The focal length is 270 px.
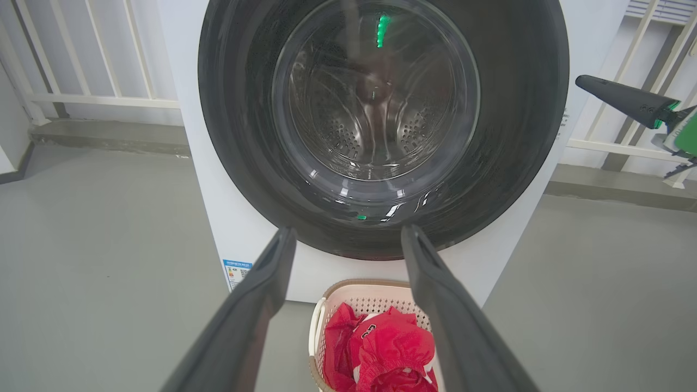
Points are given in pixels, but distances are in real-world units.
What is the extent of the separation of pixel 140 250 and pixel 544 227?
1.396m

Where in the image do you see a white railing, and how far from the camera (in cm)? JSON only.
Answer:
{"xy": [84, 97], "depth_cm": 121.9}

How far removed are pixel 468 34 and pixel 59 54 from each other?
170.8cm

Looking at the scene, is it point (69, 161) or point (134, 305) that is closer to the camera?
point (134, 305)

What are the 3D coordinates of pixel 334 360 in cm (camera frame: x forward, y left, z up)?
(51.5, 2.6, -29.9)

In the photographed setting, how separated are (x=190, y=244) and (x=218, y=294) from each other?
8.42 inches

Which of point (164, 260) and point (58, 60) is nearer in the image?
point (164, 260)

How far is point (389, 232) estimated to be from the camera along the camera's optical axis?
460 mm

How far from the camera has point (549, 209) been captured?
1.137 metres

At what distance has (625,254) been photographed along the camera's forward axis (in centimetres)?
94.6

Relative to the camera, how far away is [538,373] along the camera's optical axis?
1.822 ft

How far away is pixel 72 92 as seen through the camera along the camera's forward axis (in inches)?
47.29

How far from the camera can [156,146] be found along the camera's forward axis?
3.878 ft

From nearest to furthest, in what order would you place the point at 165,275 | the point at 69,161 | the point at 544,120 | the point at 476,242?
the point at 544,120 < the point at 476,242 < the point at 165,275 < the point at 69,161

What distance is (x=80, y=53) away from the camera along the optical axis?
1138 millimetres

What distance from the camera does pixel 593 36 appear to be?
29.8 cm

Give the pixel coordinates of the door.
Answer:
(512,109)

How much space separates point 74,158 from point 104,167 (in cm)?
19.3

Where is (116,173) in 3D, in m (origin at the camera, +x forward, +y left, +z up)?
(1.015, 0.908, 0.136)
